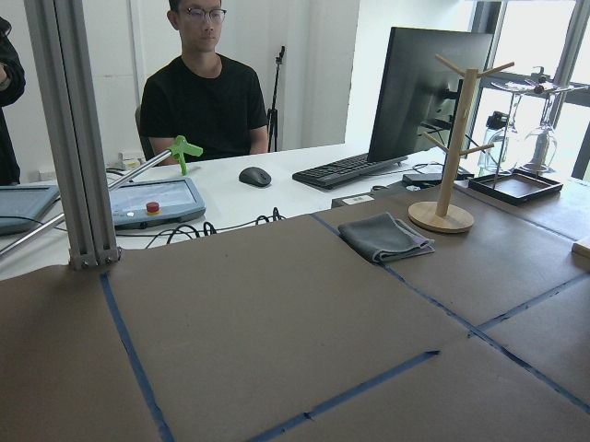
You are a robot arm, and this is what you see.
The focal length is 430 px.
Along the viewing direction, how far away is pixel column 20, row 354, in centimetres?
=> The depth is 52.4 centimetres.
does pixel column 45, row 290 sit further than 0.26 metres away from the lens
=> Yep.
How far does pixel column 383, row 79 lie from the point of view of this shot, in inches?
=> Maybe 36.5 inches.
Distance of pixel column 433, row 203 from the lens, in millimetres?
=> Approximately 926 millimetres.
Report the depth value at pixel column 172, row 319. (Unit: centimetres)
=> It's roughly 58.5 centimetres from the lens.
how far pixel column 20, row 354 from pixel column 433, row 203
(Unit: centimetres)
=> 78.0 centimetres or so.
